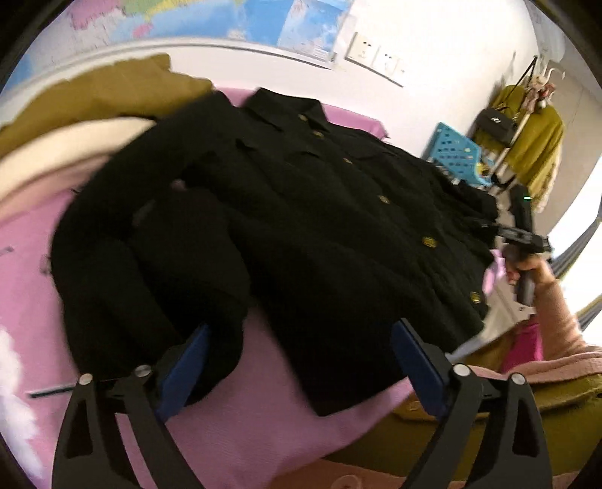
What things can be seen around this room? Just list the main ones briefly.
Clothes, pink sheet, wall map, wall sockets, blue basket, hanging bag, person's hand with a black device

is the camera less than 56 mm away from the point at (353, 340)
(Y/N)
N.

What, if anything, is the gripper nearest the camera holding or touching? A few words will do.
Nothing clearly held; its jaws are open

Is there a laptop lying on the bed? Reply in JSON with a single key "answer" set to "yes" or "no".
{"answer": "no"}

